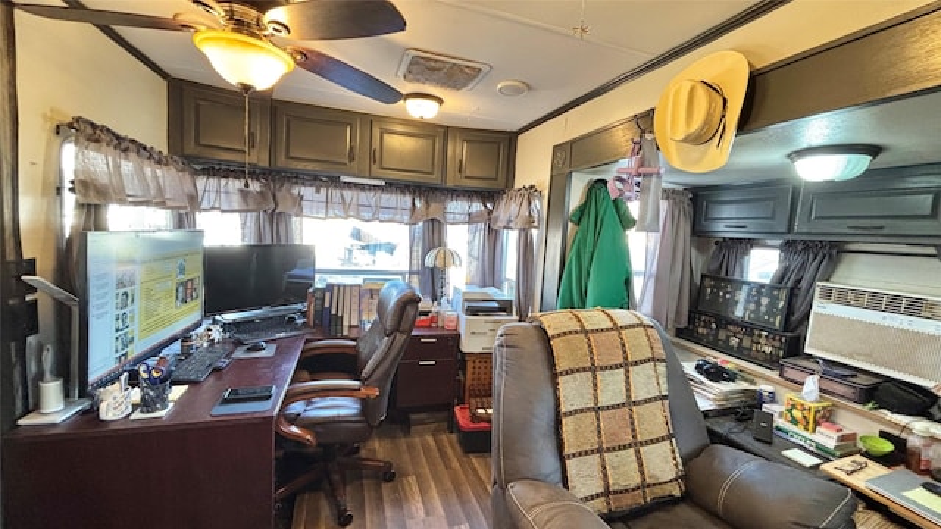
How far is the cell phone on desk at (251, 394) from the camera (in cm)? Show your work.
Opposite edges: (222, 397), (273, 393)
Physical size ≈ 20.8 cm
Size in the image = √((273 - 222)² + (397 - 393)²) = 51 px
Focal length ≈ 380 px
Depth = focal length · physical size / size in the image = 380 · 20.8 / 51 = 155.0 cm
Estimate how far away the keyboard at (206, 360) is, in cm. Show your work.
Opposite edges: (174, 383), (231, 342)
Physical size ≈ 32.9 cm
Size in the image = √((231 - 174)² + (383 - 342)²) = 70 px
Depth = focal length · physical size / size in the image = 380 · 32.9 / 70 = 178.6 cm
